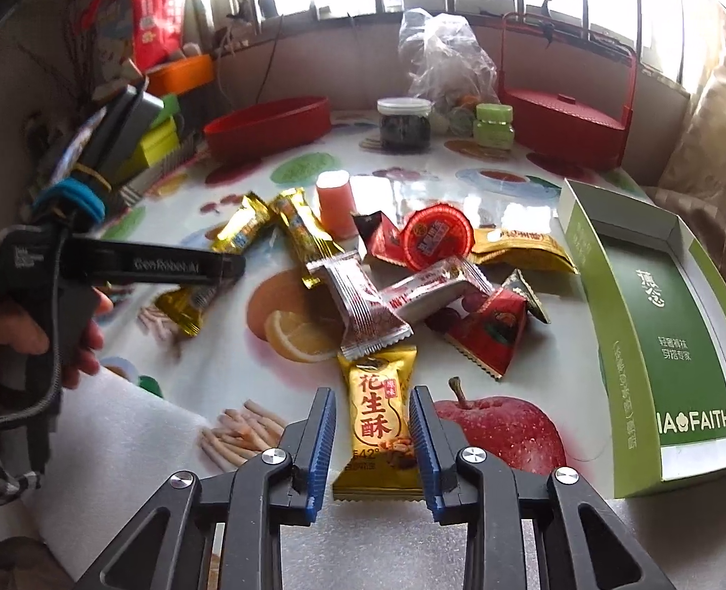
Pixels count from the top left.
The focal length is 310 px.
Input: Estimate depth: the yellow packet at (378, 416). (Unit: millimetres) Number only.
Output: 115
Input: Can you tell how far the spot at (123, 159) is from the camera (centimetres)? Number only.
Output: 10.8
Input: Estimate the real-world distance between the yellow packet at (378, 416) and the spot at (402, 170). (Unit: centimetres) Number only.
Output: 27.5
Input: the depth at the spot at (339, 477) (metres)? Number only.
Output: 0.104
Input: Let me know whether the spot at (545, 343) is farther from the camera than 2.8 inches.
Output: yes
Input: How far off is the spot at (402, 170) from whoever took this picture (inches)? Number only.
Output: 12.5
